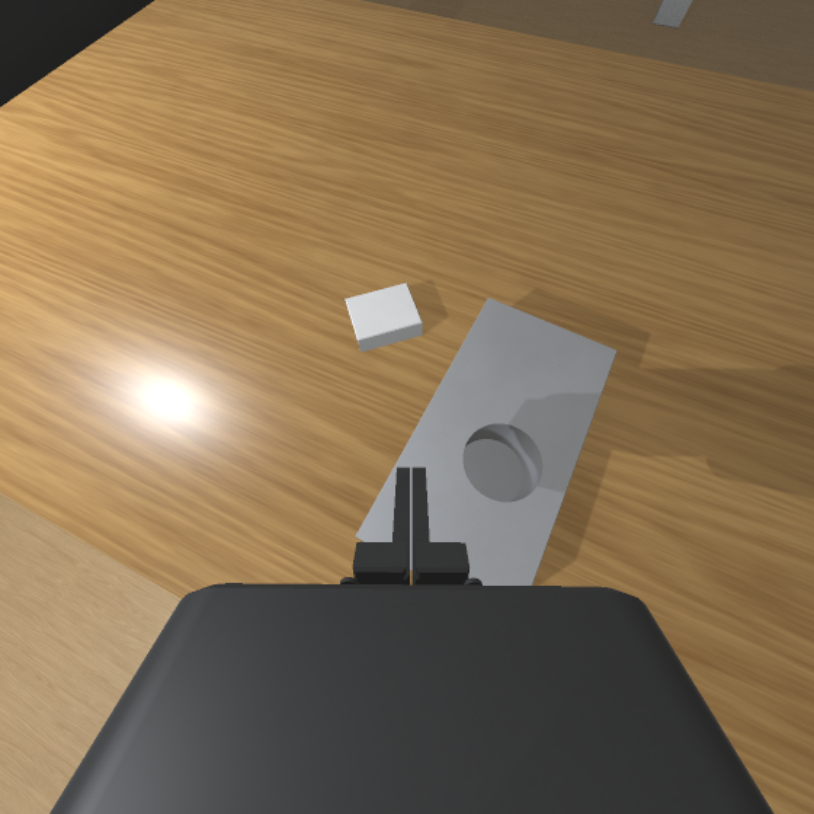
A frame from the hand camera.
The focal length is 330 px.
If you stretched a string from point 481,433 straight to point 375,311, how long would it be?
roughly 130 millimeters

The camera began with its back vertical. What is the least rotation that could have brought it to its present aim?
roughly 69 deg

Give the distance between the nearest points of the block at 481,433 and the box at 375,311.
roughly 40 millimeters

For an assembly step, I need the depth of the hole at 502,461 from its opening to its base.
roughly 37 millimeters

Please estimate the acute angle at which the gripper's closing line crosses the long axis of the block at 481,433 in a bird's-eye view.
roughly 62 deg

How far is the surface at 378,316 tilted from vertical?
roughly 90 deg

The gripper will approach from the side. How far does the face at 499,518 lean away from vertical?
roughly 90 deg

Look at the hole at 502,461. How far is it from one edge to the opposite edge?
roughly 48 millimeters

